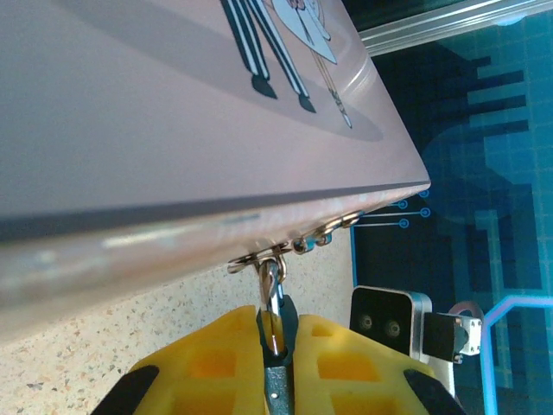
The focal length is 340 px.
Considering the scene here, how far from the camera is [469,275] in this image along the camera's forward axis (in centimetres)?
58.8

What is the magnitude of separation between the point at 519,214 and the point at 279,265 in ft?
2.062

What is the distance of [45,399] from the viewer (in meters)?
0.145

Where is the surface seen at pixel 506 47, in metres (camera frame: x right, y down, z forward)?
(0.401, -0.277, 0.579)

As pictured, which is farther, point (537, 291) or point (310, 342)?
point (537, 291)

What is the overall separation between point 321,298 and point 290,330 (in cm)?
40.1

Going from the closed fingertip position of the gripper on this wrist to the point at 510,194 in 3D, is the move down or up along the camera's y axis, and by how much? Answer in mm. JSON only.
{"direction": "up", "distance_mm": 55}

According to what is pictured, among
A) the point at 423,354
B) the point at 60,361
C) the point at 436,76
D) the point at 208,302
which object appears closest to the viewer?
the point at 60,361

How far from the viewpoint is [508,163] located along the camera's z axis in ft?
1.871

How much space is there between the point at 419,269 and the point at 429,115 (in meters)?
0.290

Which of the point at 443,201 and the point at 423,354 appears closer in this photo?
the point at 423,354

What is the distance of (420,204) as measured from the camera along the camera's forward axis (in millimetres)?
631

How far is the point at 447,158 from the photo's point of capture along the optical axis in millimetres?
613

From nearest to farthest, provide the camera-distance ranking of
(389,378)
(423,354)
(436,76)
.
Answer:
(389,378)
(423,354)
(436,76)

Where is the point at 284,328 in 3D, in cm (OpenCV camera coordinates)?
(0.2, 2.9, 7.9)

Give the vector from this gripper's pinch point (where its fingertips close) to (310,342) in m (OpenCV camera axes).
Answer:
(0.006, -0.005, -0.021)

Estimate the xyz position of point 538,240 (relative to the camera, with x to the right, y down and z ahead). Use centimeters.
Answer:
(43.1, 5.5, 54.7)

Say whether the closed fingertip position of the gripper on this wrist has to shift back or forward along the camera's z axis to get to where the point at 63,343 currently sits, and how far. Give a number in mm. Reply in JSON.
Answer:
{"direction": "forward", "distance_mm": 60}

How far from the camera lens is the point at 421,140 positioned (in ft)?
2.086

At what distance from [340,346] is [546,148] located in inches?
25.81

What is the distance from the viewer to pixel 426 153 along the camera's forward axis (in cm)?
63.0

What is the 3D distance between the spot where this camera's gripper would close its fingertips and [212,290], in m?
0.169

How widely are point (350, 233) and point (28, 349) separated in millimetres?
548

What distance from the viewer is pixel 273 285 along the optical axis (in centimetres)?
8.2

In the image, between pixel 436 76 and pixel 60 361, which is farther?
pixel 436 76

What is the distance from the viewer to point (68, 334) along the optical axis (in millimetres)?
156

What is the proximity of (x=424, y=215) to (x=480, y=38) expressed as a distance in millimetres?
333
